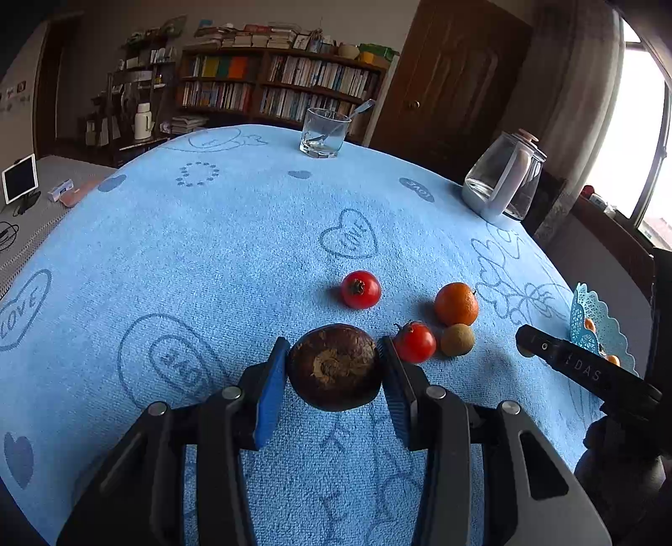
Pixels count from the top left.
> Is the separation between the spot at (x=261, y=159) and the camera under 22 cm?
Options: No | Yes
No
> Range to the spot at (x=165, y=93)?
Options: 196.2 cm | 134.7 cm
134.7 cm
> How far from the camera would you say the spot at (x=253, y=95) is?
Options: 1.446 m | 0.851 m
1.446 m
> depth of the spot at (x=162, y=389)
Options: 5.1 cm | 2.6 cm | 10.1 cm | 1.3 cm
10.1 cm
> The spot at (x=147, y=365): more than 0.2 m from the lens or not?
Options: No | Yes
No
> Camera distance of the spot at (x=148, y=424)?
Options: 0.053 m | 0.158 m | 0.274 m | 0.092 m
0.053 m
